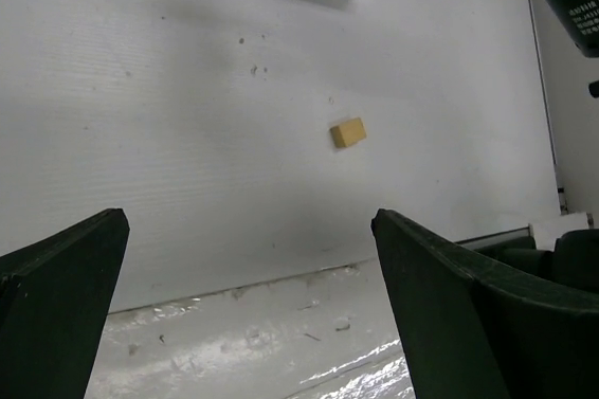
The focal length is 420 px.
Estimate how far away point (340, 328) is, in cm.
37.9
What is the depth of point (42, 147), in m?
0.267
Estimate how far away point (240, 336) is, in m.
0.325
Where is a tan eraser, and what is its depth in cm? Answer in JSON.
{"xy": [348, 132], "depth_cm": 39.9}
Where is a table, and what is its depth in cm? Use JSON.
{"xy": [84, 60], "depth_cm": 28.7}
